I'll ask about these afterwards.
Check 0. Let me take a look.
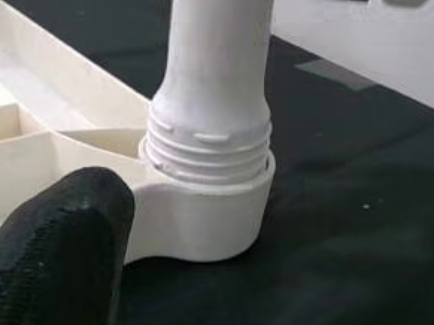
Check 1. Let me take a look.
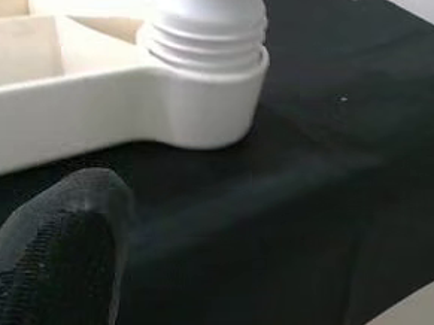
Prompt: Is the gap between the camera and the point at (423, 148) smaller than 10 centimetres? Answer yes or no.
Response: No.

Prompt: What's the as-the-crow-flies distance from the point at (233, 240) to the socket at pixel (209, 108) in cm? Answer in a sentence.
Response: As the crow flies, the point at (233, 240) to the socket at pixel (209, 108) is 5.9 centimetres.

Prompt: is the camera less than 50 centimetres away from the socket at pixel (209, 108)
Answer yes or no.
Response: Yes.

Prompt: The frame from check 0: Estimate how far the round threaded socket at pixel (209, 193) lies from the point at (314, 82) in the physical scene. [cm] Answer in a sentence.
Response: The actual distance between the point at (314, 82) and the round threaded socket at pixel (209, 193) is close to 26.6 centimetres.

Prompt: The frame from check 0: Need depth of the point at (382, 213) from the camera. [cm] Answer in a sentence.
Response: The estimated depth of the point at (382, 213) from the camera is 32.3 centimetres.

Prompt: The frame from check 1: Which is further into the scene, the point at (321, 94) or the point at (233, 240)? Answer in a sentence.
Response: Ranking the point at (321, 94) and the point at (233, 240) by depth, the farther comes out as the point at (321, 94).

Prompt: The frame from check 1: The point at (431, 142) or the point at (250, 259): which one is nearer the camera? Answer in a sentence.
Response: The nearer to the camera, of the point at (431, 142) and the point at (250, 259), is the point at (250, 259).

